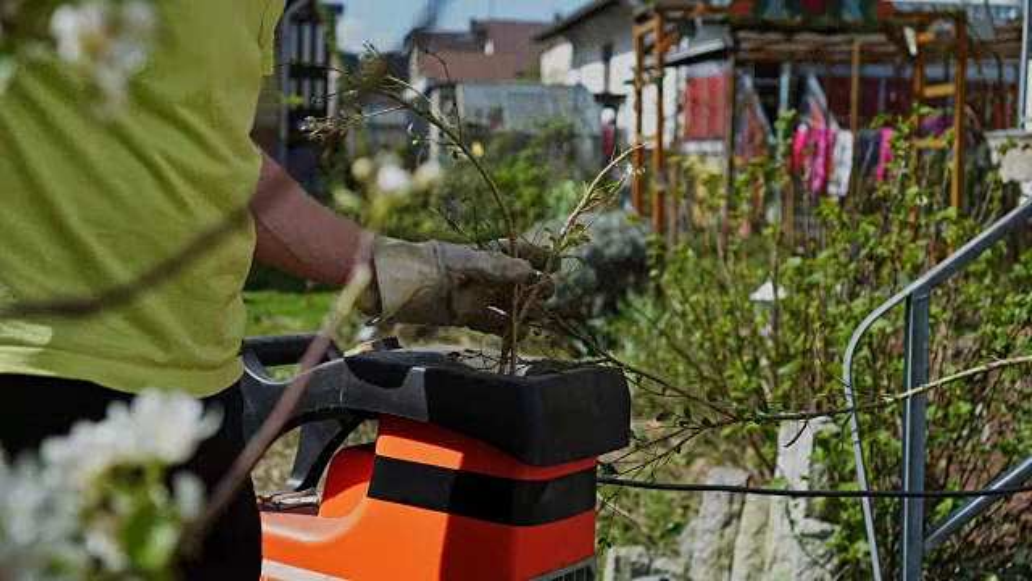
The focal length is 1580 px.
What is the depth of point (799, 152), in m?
5.504
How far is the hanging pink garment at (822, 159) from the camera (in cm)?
591.8
